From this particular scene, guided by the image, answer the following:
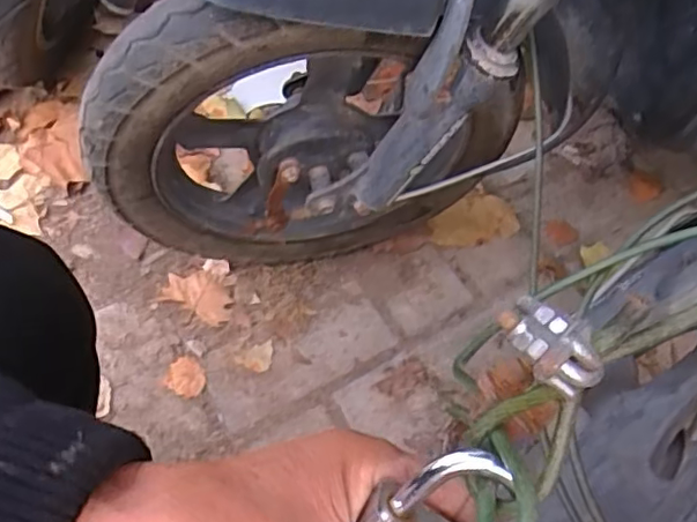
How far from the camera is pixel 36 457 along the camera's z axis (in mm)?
195

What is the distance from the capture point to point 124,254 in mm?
740

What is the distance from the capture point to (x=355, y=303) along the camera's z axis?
71.6cm

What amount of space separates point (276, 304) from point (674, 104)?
414 mm

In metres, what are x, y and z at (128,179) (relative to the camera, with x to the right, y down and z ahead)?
(-0.172, -0.064, 0.525)

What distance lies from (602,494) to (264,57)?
34.5 centimetres

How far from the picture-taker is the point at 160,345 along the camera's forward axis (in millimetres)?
682

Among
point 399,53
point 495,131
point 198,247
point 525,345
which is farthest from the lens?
point 198,247

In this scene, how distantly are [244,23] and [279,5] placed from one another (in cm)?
2.8

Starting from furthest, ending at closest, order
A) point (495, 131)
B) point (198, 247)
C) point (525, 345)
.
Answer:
point (198, 247), point (495, 131), point (525, 345)

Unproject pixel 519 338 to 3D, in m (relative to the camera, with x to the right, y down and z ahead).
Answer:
(0.047, 0.021, 0.183)

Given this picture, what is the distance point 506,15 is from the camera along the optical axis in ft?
1.31

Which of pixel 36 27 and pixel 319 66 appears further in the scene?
pixel 36 27

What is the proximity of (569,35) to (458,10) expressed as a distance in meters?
0.29

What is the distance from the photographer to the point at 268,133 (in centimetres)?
55.4

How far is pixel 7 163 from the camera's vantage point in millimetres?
791

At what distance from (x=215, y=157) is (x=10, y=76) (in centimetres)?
23.6

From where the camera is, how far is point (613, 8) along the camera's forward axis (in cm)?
56.8

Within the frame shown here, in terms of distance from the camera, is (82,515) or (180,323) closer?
(82,515)

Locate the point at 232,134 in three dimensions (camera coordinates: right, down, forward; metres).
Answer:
(-0.095, -0.104, 0.550)

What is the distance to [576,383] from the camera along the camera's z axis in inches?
7.18

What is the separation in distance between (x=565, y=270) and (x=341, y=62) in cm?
39.7

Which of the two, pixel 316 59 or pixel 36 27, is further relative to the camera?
pixel 36 27
